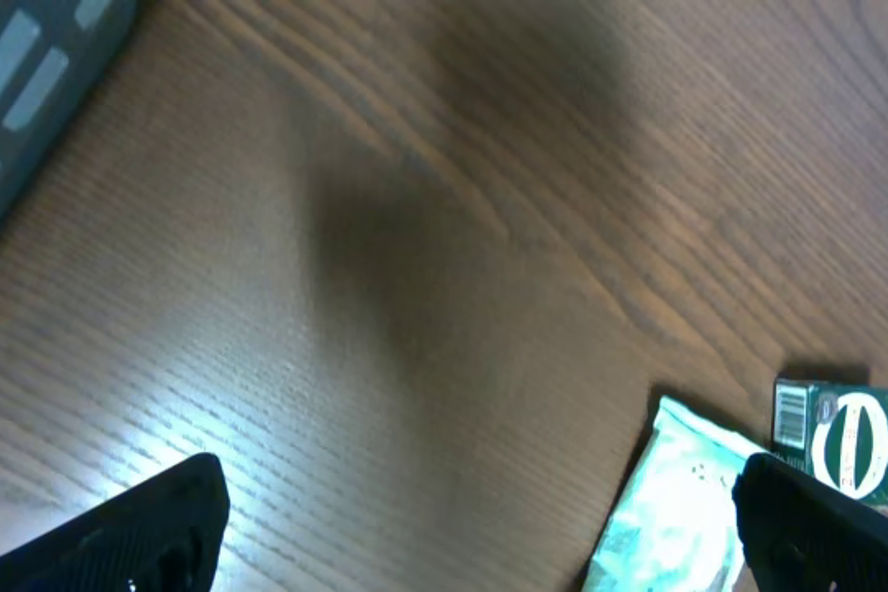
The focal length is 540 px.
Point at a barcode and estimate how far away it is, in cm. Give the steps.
Position in the image: (791, 395)
Edge pixels: (789, 444), (791, 386)
Size in pixels = √((791 − 789)² + (444 − 386)²) = 58 px
Actual size ≈ 3.0 cm
Depth = focal length × actual size ÷ size in pixels = 540 × 3.0 ÷ 58 = 27.9 cm
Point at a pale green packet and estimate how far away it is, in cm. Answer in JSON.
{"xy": [671, 545], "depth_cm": 23.9}
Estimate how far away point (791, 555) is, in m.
0.077
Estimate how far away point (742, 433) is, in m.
0.284
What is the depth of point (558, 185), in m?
0.253
